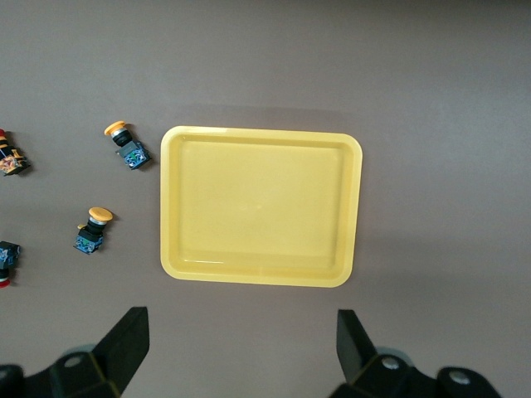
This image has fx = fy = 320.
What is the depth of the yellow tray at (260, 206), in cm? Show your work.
Physical span ~ 33.5 cm
Opposite edges: (160, 201), (358, 212)
Apparent span = sqrt((358 - 160)**2 + (212 - 201)**2) = 198 px
Depth = focal length * physical span / apparent span = 320 * 33.5 / 198 = 54.1 cm
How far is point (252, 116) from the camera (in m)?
0.548
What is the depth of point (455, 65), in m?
0.529
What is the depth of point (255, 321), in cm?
59.7
